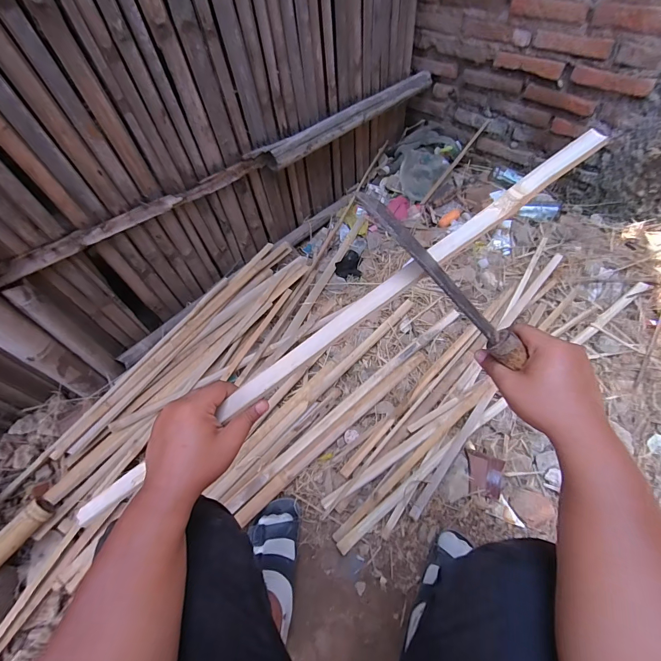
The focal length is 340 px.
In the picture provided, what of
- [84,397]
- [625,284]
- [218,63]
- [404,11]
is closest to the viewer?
[218,63]

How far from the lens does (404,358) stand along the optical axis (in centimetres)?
91.9

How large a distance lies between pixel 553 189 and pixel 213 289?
1.279 m

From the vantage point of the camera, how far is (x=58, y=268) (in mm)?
727

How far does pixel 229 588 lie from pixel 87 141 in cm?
82.6

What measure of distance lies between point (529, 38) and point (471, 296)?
0.869 m

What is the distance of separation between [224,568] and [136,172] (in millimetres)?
806

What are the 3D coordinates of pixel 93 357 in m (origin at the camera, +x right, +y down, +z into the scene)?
(-0.577, 0.065, 0.830)

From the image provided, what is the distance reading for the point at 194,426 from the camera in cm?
33.4

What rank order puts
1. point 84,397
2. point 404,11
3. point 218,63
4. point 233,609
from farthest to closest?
1. point 404,11
2. point 84,397
3. point 218,63
4. point 233,609

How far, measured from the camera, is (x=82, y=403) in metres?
0.865

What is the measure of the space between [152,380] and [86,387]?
17.8cm

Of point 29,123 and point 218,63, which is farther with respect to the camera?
point 218,63

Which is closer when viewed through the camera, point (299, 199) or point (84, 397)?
point (84, 397)

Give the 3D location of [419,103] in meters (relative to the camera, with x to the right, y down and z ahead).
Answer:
(0.363, -0.930, 1.400)

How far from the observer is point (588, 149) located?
37.4 cm

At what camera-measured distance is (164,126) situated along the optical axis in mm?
773

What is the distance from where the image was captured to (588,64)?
1.038 m

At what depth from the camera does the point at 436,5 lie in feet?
4.097

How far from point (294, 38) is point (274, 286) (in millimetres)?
654

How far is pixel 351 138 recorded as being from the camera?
123.9 cm

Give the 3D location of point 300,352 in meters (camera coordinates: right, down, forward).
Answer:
(-0.033, 0.025, 0.381)

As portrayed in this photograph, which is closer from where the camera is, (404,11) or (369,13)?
(369,13)
